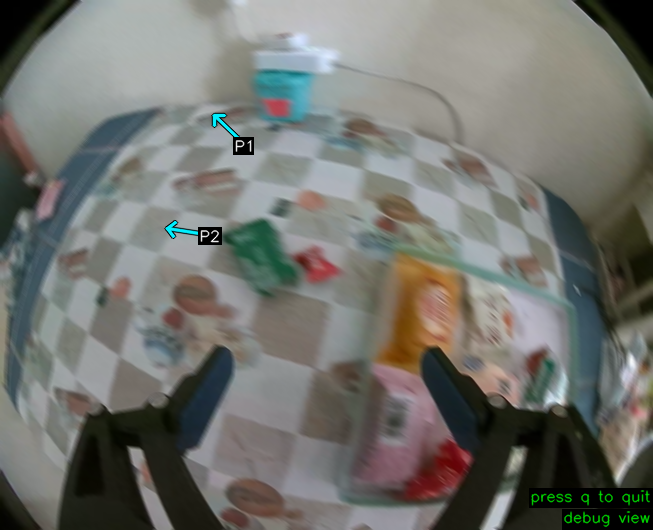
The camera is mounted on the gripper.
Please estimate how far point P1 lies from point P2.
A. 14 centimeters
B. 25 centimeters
B
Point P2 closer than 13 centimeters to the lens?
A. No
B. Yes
A
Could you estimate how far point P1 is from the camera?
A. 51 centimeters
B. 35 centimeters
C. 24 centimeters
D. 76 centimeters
B
